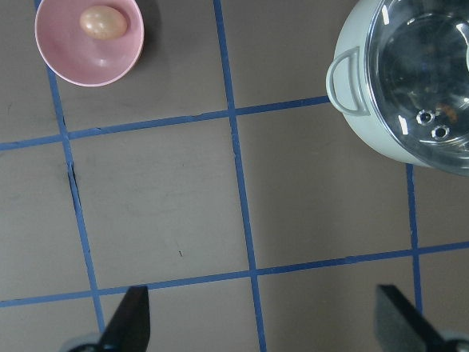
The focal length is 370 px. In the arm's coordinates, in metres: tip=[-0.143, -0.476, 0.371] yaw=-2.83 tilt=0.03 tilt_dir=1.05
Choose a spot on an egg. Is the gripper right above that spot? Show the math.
Egg: at (101, 22)
Going straight down, the gripper lands at: (244, 169)
Offset right in the image ≈ -0.181 m
Offset up in the image ≈ 0.196 m
Image right, in the arm's axes = (cos(yaw), sin(yaw)) = (cos(-2.83), sin(-2.83)) = (-0.952, -0.307)
Image up, in the arm's axes = (-sin(yaw), cos(yaw)) = (0.307, -0.952)
Move = offset right * image right + offset up * image up = -0.181 * (-0.952, -0.307) + 0.196 * (0.307, -0.952) = (0.232, -0.131) m
Target = tip + move = (-0.143, -0.476) + (0.232, -0.131) = (0.089, -0.607) m
Length of the move = sqrt(0.232^2 + (-0.131)^2) = 0.266 m
Lined up (within 0.02 m)? 0.266 >= 0.02, so no
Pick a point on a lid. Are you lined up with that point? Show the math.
Lid: at (428, 99)
Going straight down, the gripper lands at: (244, 169)
Offset right in the image ≈ 0.232 m
Offset up in the image ≈ 0.094 m
Image right, in the arm's axes = (cos(yaw), sin(yaw)) = (cos(-2.83), sin(-2.83)) = (-0.952, -0.307)
Image up, in the arm's axes = (-sin(yaw), cos(yaw)) = (0.307, -0.952)
Move = offset right * image right + offset up * image up = 0.232 * (-0.952, -0.307) + 0.094 * (0.307, -0.952) = (-0.192, -0.161) m
Target = tip + move = (-0.143, -0.476) + (-0.192, -0.161) = (-0.335, -0.637) m
Length of the move = sqrt((-0.192)^2 + (-0.161)^2) = 0.251 m
Lined up (within 0.02 m)? 0.251 >= 0.02, so no
